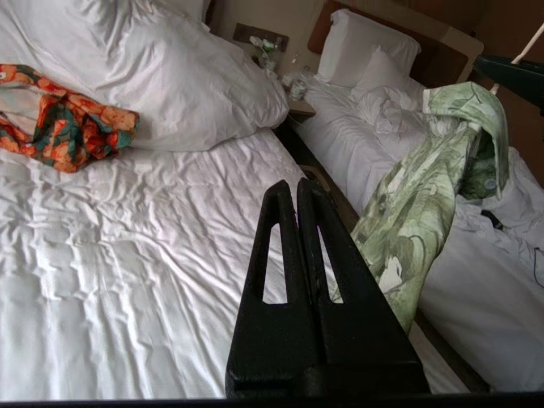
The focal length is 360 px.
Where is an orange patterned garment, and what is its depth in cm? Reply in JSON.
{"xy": [40, 113], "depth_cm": 85.4}
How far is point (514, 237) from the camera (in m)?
1.39
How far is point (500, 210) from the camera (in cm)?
147.7
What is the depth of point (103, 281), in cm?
69.9
